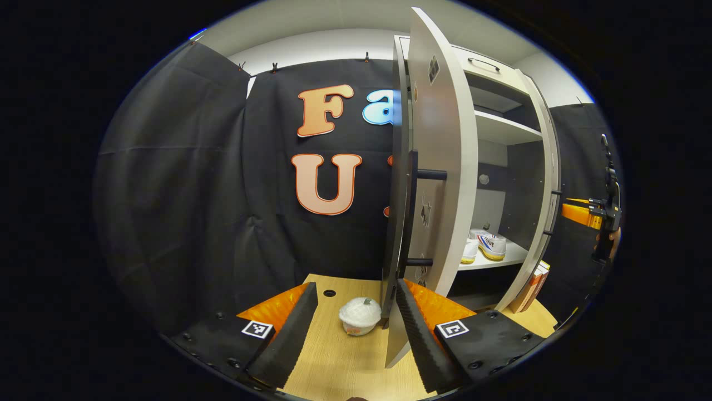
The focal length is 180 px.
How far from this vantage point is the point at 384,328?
47.2cm

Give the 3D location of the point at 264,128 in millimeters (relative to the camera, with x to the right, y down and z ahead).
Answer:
(-445, -409, 727)

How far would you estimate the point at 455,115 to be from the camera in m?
0.118

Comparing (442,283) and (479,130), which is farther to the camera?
(479,130)

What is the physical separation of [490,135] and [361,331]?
883 millimetres

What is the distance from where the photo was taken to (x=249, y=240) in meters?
0.738

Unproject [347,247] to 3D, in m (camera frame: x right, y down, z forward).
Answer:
(-0.039, 0.264, 0.885)

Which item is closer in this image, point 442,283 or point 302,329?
point 302,329

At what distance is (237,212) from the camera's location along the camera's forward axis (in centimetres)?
69.9

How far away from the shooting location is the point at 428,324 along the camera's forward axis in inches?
2.83

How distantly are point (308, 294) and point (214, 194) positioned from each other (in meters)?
0.761

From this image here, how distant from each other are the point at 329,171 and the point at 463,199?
72.0 cm

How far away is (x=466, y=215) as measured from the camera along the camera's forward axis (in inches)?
4.90

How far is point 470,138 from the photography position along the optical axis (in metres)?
0.112

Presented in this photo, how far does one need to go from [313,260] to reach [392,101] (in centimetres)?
101.8

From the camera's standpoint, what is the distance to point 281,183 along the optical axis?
0.834m
